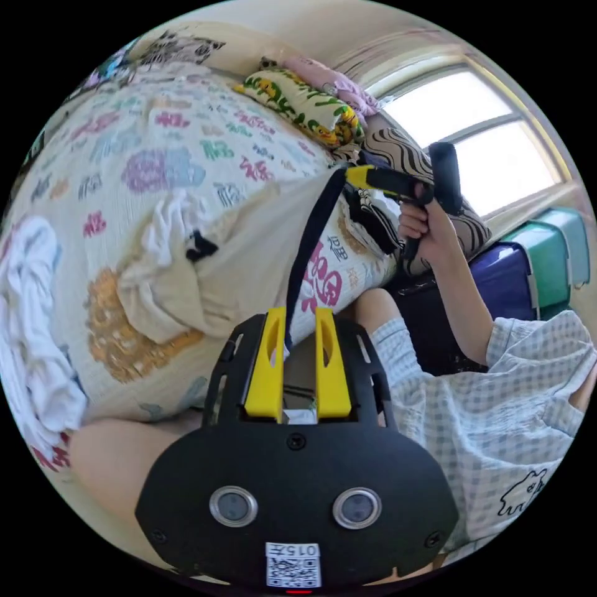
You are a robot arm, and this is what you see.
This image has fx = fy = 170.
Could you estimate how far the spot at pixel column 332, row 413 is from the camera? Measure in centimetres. 6.0 centimetres, roughly.
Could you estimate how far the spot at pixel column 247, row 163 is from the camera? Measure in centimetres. 54.0 centimetres, roughly.
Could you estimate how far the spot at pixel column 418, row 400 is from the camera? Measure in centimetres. 28.1 centimetres, roughly.
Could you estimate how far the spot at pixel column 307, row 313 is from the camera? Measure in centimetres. 54.7 centimetres, roughly.
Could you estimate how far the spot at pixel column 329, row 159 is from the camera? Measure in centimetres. 125.3 centimetres, roughly.
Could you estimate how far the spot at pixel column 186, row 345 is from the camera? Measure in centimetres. 29.8 centimetres, roughly.
